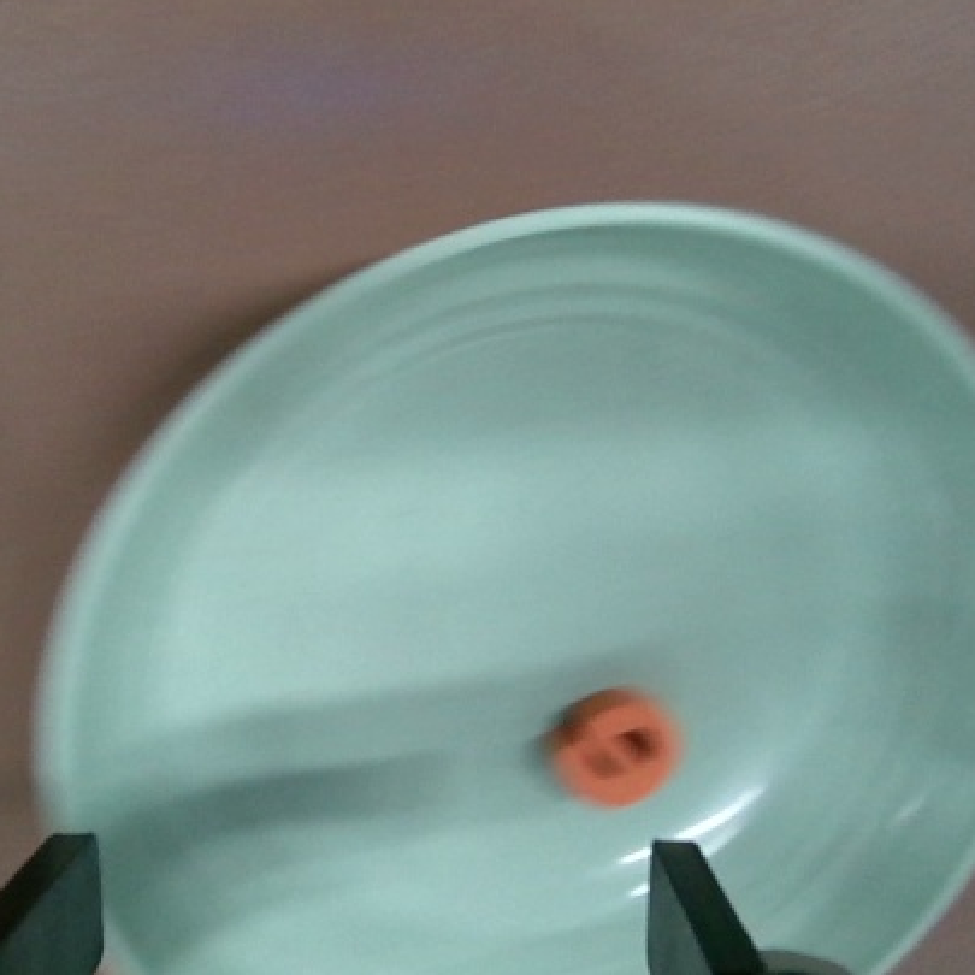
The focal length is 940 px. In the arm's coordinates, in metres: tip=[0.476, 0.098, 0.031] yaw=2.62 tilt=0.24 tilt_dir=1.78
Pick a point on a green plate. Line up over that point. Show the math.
Green plate: at (391, 518)
Where the gripper would land: (366, 768)
Offset right in the image ≈ 0.006 m
Offset up in the image ≈ 0.054 m
Image right, in the arm's axes = (cos(yaw), sin(yaw)) = (cos(2.62), sin(2.62)) = (-0.867, 0.498)
Image up, in the arm's axes = (-sin(yaw), cos(yaw)) = (-0.498, -0.867)
Move = offset right * image right + offset up * image up = 0.006 * (-0.867, 0.498) + 0.054 * (-0.498, -0.867) = (-0.032, -0.044) m
Goal = tip + move = (0.476, 0.098) + (-0.032, -0.044) = (0.444, 0.054) m
Length of the move = sqrt((-0.032)^2 + (-0.044)^2) = 0.054 m
Lined up before moving (within 0.02 m)? 0.054 >= 0.02, so no
